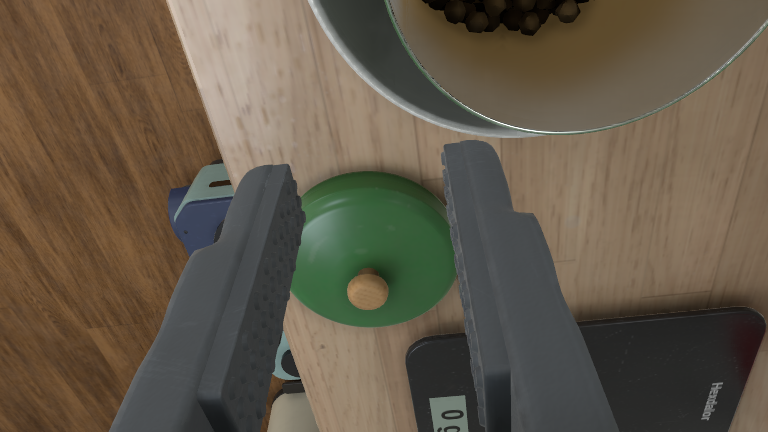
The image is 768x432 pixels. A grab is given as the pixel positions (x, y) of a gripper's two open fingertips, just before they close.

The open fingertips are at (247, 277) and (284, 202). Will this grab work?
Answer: No

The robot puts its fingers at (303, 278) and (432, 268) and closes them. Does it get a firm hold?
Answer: Yes

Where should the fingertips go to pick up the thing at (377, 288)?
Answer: [[327, 274], [408, 275]]

